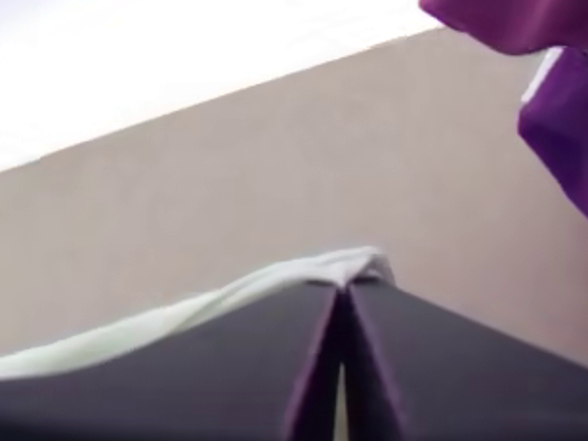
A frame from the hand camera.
**Question:** closer to camera: point column 535, row 235 or point column 105, row 384?
**Answer:** point column 105, row 384

**Question:** closer to camera: point column 174, row 153 or point column 579, row 96?
**Answer:** point column 579, row 96

**Question:** closer to camera: point column 566, row 77 or point column 573, row 327?
**Answer:** point column 566, row 77

**Question:** How far off is point column 573, row 67 from whoever took this picture? Roughly is fine. Don't use digits.
**Answer:** fifteen centimetres

**Question:** Point column 566, row 77 from point column 105, row 384, distance? Roughly is fine. Don't use digits.
**Answer:** fourteen centimetres

**Question:** dist point column 573, row 327 to point column 535, row 235? Roughly is fine. Don't use digits.
**Answer:** four centimetres

**Question:** How far off is point column 174, row 153 from point column 579, row 96? Roughly is fine. Don't use digits.
**Answer:** twenty-four centimetres

